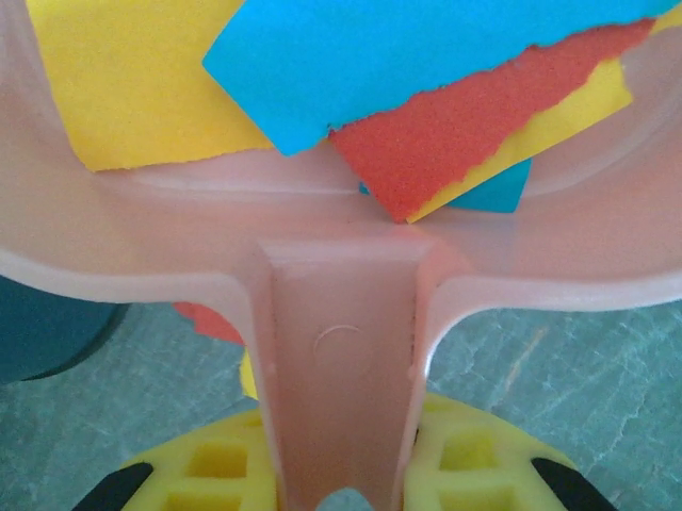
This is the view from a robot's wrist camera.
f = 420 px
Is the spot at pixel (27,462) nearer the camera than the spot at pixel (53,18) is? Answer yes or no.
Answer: no
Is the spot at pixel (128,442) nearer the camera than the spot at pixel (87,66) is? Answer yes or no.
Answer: no
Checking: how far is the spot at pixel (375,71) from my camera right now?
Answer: 6.5 centimetres.
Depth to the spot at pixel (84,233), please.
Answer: Estimated at 6.3 centimetres.
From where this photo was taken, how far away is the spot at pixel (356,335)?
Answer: 6.5 centimetres or so.
